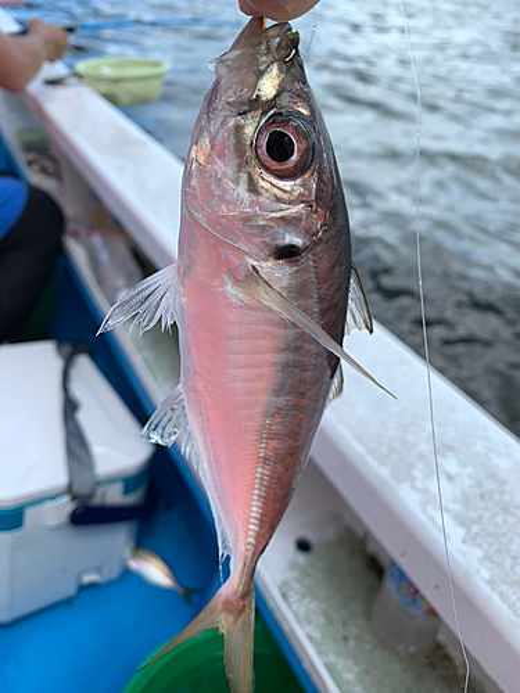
Estimate the distance from the camera to point [149, 169]. Answer in a sentence.
It's roughly 1.45 m from the lens.
the black strap vs the plastic container at [404, 616], which is further away
Tell me briefly.
Farther: the black strap
Who's closer to the camera, point [465, 190] or point [506, 413]? Answer in a sentence.
It looks like point [506, 413] is nearer.
